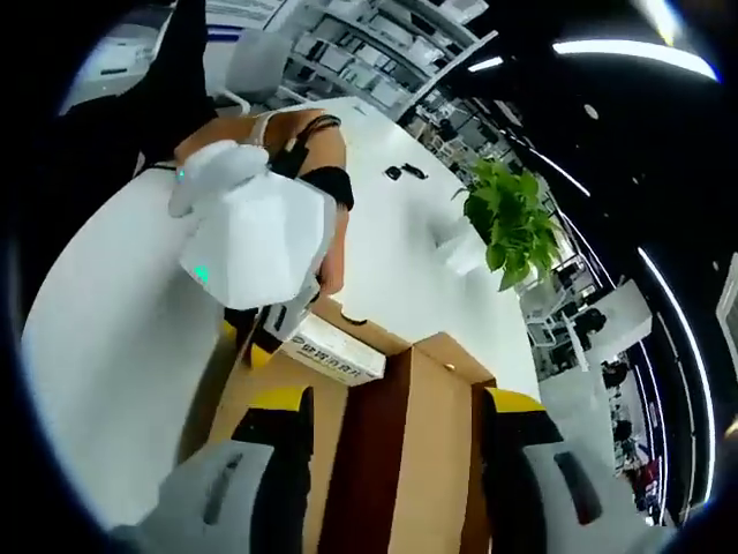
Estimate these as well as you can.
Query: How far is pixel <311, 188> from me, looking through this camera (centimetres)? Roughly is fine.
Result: 11 centimetres.
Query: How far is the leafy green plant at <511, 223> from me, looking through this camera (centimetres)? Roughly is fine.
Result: 50 centimetres.
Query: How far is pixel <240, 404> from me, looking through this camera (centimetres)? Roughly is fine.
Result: 19 centimetres.
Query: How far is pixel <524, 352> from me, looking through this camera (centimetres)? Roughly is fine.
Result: 75 centimetres.
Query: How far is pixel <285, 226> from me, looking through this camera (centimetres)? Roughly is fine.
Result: 11 centimetres.
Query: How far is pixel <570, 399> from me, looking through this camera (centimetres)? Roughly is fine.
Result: 168 centimetres.
